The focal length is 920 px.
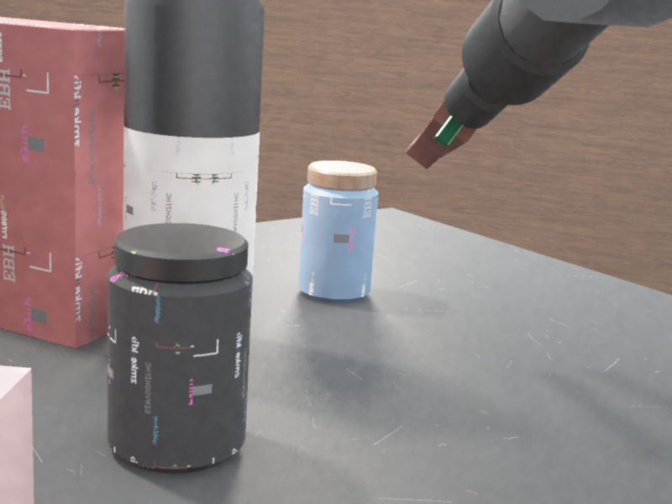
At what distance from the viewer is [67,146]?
597 millimetres

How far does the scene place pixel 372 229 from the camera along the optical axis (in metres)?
0.760

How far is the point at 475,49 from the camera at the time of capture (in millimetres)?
480

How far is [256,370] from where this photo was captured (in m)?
0.616

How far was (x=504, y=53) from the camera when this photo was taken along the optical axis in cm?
45.4

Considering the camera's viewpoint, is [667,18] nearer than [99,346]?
Yes

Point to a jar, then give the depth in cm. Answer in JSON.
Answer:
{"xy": [178, 346], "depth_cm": 45.2}

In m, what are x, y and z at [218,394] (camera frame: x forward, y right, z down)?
(0.469, -0.060, 0.072)

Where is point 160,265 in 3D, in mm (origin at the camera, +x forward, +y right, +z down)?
(445, -85, 7)

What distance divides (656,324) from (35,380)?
0.495 m

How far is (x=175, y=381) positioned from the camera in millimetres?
457

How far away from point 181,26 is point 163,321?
19.5 centimetres

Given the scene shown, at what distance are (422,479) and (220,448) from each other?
4.25 inches

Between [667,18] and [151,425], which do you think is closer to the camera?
[667,18]

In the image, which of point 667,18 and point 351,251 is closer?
point 667,18

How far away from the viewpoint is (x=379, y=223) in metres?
1.061

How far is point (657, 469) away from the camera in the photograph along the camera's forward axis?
518mm

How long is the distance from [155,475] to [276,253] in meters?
0.447
